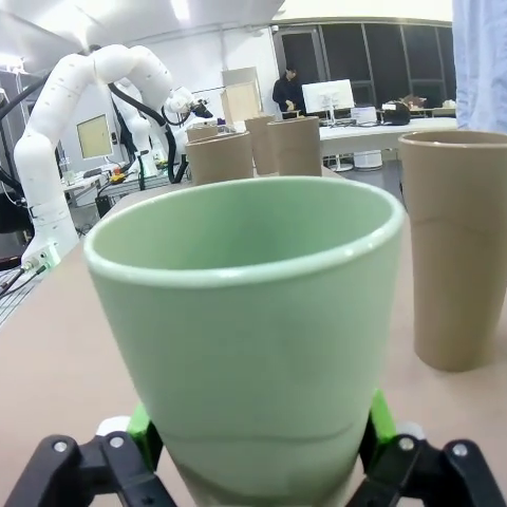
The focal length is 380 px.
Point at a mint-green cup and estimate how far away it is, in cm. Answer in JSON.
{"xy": [246, 318], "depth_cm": 6.1}
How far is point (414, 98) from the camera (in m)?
5.76
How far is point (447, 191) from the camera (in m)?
0.19
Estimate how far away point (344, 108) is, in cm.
508.9
